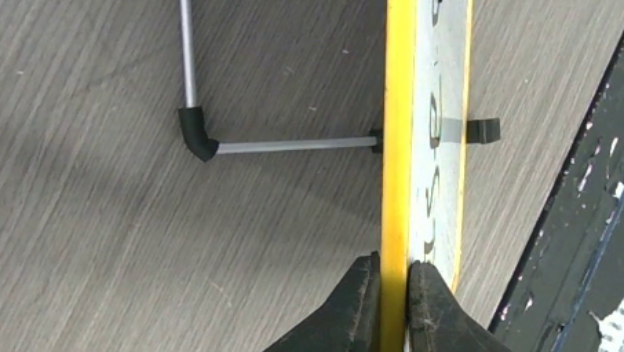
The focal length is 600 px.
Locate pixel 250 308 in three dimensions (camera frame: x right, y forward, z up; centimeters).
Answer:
(-3.1, 31.2, -6.9)

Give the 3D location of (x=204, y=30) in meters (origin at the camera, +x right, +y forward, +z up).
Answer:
(-0.048, 0.287, 0.067)

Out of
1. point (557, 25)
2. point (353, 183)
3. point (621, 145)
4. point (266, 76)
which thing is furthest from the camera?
point (621, 145)

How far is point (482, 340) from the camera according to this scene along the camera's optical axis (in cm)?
8.9

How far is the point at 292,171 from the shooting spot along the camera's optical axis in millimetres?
312

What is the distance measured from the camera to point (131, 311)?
0.952 feet

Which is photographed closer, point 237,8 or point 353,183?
point 237,8

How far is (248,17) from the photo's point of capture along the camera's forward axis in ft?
0.96

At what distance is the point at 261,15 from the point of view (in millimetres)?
296

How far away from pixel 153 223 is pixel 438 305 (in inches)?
8.13

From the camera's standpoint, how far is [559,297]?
1.294 feet

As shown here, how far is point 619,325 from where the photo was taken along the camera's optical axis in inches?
16.51

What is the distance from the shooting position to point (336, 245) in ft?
1.07

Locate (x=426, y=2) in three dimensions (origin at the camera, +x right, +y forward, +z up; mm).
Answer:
(26, 134, 39)

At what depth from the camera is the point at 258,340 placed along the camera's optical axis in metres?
0.32

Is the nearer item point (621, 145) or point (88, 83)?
point (88, 83)

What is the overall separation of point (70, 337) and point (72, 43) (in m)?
0.13

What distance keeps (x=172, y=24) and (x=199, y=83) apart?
0.092 ft

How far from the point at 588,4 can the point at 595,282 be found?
19.4 cm

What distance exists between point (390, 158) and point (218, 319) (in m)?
0.21

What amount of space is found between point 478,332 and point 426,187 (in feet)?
0.20

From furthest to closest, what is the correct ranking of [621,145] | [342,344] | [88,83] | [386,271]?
1. [621,145]
2. [88,83]
3. [386,271]
4. [342,344]

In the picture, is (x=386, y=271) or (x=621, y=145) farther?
(x=621, y=145)
